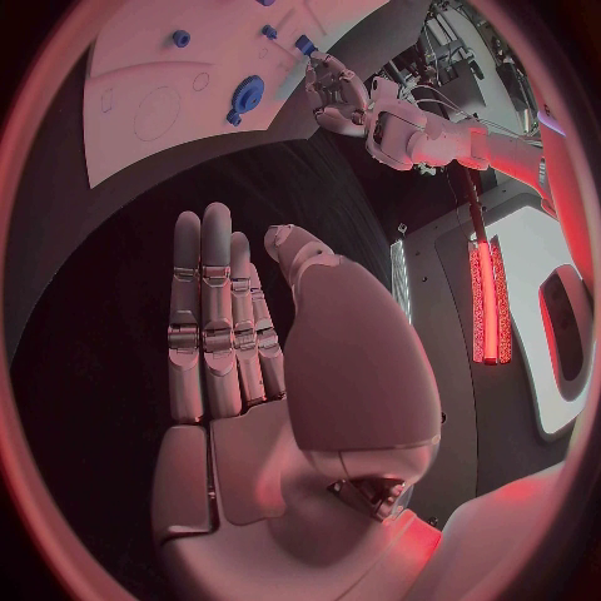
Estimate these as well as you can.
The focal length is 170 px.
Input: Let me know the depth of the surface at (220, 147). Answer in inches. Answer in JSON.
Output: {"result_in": 10.5}
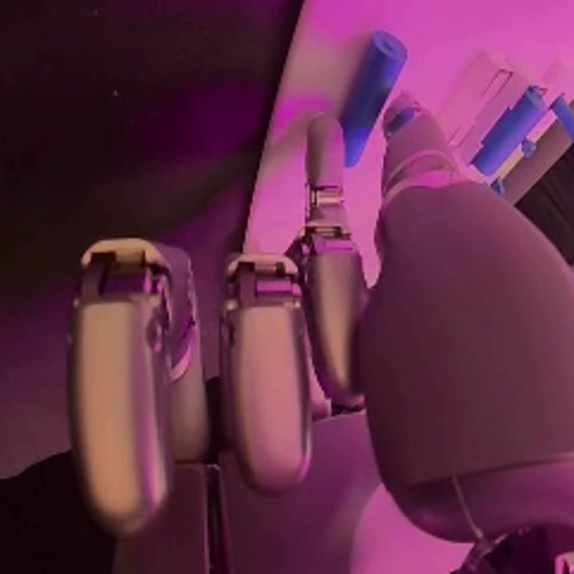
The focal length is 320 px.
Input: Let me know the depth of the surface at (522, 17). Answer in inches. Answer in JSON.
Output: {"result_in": 4.2}
